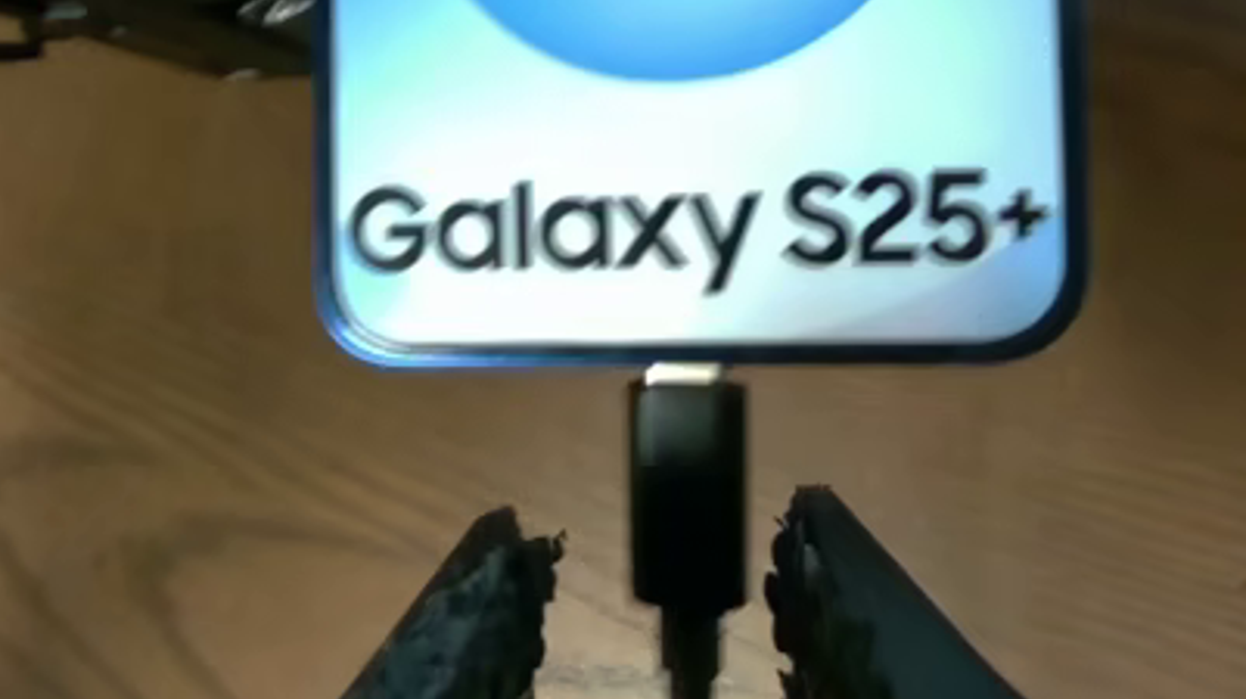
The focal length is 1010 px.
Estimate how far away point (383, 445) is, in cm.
33.1
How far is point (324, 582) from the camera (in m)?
0.325
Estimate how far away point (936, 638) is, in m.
0.068
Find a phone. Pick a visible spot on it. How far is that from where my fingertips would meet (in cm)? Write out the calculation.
Where the fingertips would meet: pixel (622, 596), depth ≈ 9.5 cm
Phone: pixel (700, 79), depth ≈ 9.4 cm
Forward = object depth - fingertip depth = 9.4 - 9.5 = -0.1 cm
Right of the fingertips ≈ 0.7 cm
Down from the fingertips ≈ -4.8 cm
Total distance = sqrt(forward^2 + right^2 + down^2) = sqrt((-0.1)^2 + 0.7^2 + (-4.8)^2) = 4.9 cm
